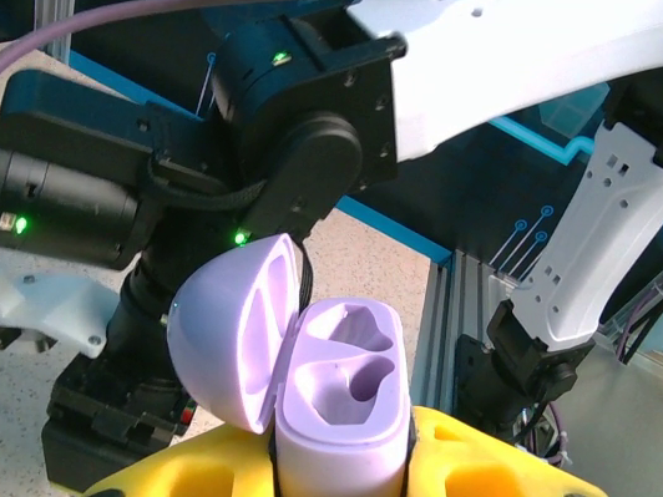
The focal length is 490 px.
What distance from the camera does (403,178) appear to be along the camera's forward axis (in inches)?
29.93

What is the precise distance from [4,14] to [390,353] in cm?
85.0

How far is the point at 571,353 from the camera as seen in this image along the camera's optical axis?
0.42m

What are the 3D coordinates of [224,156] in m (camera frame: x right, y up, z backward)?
(-0.046, 0.040, -0.211)

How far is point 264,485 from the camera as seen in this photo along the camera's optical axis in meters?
0.07

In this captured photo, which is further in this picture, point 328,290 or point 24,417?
point 328,290

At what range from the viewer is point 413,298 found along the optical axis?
0.64 meters

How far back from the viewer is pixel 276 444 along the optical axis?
0.08 meters

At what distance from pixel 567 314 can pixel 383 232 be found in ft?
1.30

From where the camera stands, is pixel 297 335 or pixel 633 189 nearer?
pixel 297 335

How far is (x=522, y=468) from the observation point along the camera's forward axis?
70mm

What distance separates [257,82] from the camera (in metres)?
0.18

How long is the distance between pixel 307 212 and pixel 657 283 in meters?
0.72

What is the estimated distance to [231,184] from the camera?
19.6cm

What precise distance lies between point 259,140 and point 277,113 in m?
0.01

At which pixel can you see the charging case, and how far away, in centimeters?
[345, 444], 6.6 centimeters

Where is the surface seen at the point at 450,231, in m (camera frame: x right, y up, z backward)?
(0.191, 0.028, -0.781)

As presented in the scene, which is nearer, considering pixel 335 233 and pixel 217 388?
pixel 217 388
